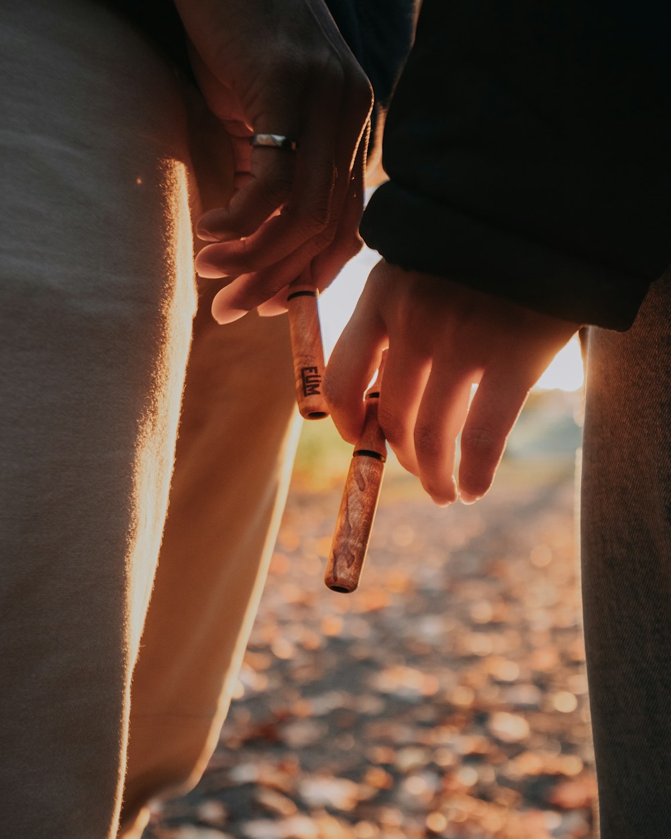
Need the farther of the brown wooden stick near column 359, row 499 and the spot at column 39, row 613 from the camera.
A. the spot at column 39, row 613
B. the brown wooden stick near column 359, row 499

B.

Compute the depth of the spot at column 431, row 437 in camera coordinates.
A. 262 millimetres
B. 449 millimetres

B.

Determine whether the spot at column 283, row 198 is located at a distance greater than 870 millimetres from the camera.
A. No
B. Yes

A.

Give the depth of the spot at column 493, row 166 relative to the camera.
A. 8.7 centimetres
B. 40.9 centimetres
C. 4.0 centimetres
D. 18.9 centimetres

B.

